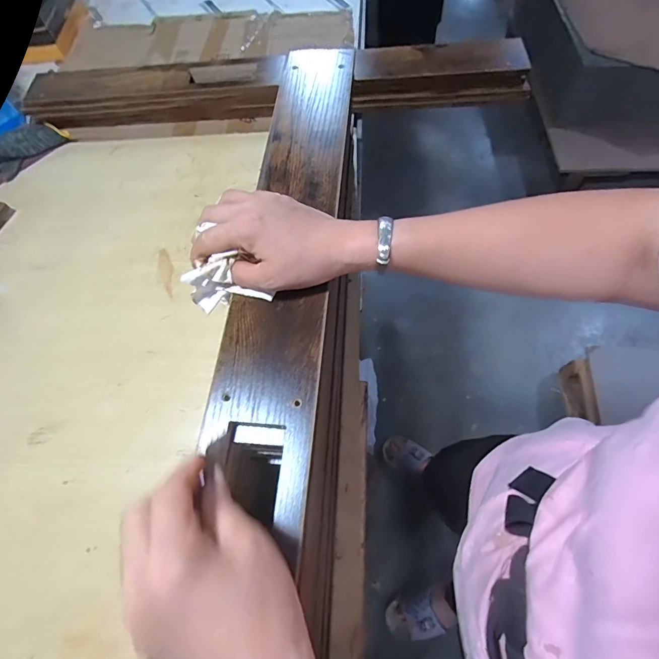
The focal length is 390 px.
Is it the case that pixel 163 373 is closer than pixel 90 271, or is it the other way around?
pixel 163 373

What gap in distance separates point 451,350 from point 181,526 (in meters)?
1.17

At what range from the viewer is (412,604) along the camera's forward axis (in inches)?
40.82

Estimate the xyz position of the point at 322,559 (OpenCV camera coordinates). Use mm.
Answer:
(-7, 225, 384)

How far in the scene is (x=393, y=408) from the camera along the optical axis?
1.29 metres

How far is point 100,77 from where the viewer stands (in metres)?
0.72

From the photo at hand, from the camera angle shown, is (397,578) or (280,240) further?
(397,578)

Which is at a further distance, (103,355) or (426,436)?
(426,436)

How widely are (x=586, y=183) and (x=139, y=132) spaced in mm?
1634

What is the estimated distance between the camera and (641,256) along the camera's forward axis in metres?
0.26

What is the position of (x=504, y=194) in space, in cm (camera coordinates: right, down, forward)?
(82.1, -63.6, 184.8)

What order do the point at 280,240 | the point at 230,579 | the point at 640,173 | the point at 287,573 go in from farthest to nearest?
the point at 640,173, the point at 280,240, the point at 287,573, the point at 230,579

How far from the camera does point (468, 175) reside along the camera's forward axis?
181.9 cm

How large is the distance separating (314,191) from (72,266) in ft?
1.45

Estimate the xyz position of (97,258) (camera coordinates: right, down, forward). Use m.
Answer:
(-0.363, -0.111, 0.614)

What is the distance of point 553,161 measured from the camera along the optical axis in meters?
1.68

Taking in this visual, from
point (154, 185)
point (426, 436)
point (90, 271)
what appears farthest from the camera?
point (426, 436)

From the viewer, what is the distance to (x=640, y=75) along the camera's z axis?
1.34 m

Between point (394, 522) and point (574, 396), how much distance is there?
0.71 meters

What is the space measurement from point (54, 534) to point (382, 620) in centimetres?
96.0

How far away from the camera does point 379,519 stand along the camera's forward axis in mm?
1166

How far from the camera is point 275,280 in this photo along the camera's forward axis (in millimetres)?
317

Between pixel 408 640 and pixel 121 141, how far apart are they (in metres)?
1.36
